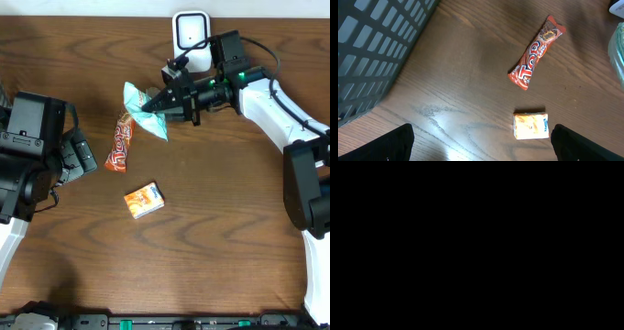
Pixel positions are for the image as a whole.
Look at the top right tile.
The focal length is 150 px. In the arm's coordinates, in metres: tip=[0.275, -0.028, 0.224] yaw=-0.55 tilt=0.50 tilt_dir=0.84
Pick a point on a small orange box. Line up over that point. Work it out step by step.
Small orange box: at (530, 125)
Where the gripper would land: (471, 99)
Gap right in the picture ~ 0.125 m
Gap up in the picture ~ -0.051 m
Picture right, in the arm's axes = (cos(yaw), sin(yaw)) = (cos(-0.55), sin(-0.55)) = (0.853, -0.523)
Picture up, in the arm's axes = (-sin(yaw), cos(yaw)) = (0.523, 0.853)
Move = gap right * picture right + gap up * picture up = 0.125 * (0.853, -0.523) + (-0.051) * (0.523, 0.853) = (0.080, -0.109) m
Goal = tip + move = (0.275, -0.028) + (0.080, -0.109) = (0.355, -0.137) m
Distance to move = sqrt(0.080**2 + (-0.109)**2) = 0.135 m
Lined up before the move (within 0.02 m)? 0.135 >= 0.02, so no
